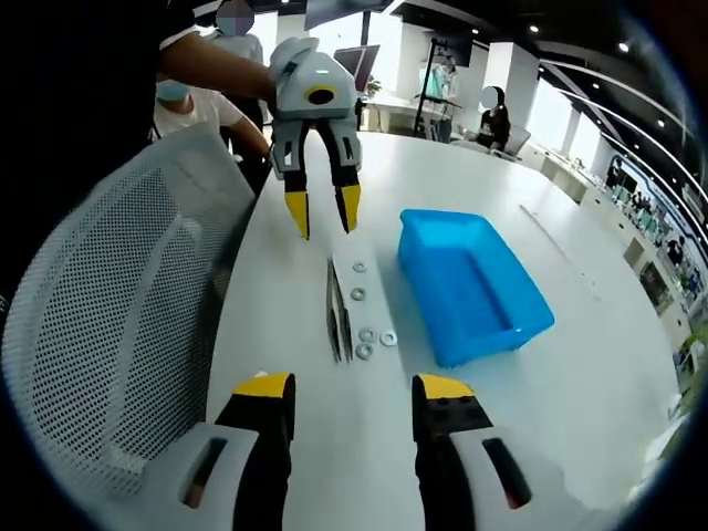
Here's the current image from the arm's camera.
Quick one: depth of pixel (x=181, y=251) in inches? From the lens, pixel (x=181, y=251) is about 7.8 inches away.
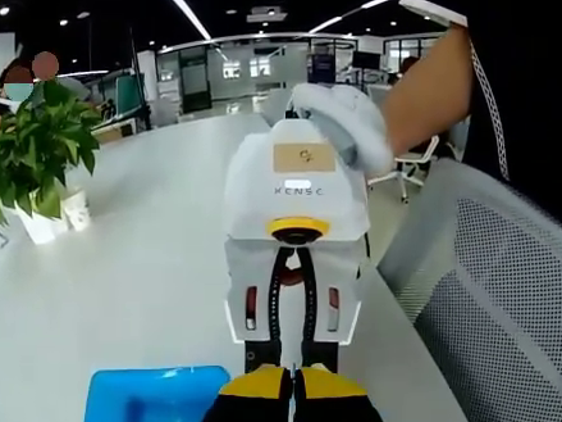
Quick one: depth of pixel (x=270, y=16) in inches? From the lens, pixel (x=270, y=16) is about 174.1 inches away.
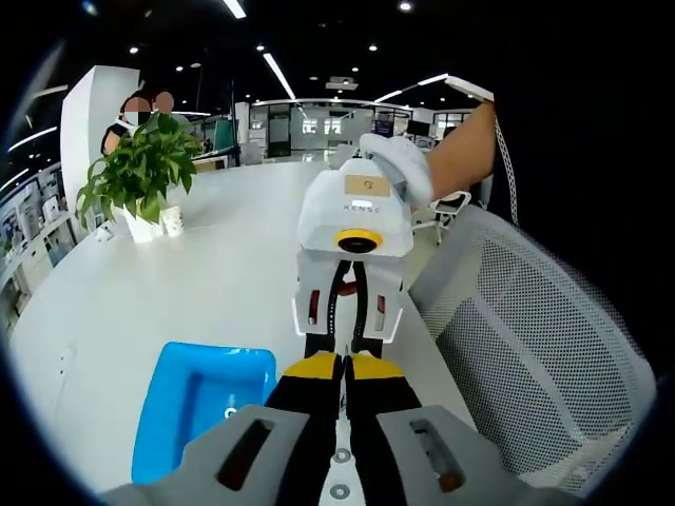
Quick one: depth of pixel (x=229, y=229) in inches? From the lens, pixel (x=229, y=229) is about 19.8 inches away.
